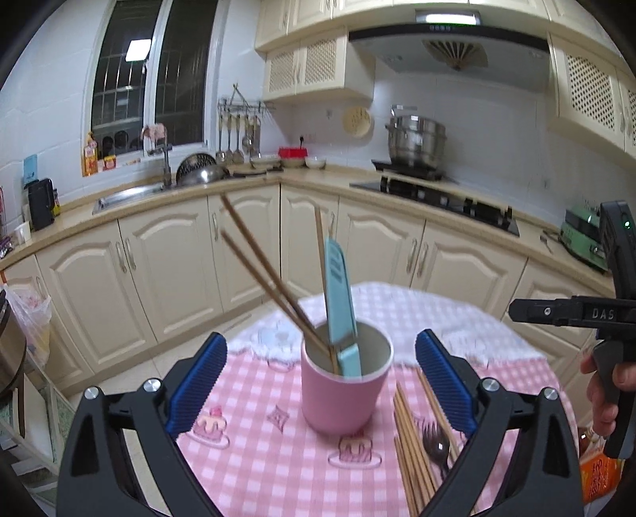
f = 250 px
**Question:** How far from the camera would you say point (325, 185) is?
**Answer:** 42.8 inches

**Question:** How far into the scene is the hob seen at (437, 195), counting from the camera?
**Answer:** 34.5 inches

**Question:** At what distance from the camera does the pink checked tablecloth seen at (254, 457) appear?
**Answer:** 7.4 inches

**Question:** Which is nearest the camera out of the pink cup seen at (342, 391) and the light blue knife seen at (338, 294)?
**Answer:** the pink cup

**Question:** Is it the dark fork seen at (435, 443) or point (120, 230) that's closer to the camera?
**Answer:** the dark fork seen at (435, 443)

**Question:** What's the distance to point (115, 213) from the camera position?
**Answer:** 27.2 inches

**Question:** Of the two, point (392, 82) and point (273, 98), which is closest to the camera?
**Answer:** point (392, 82)

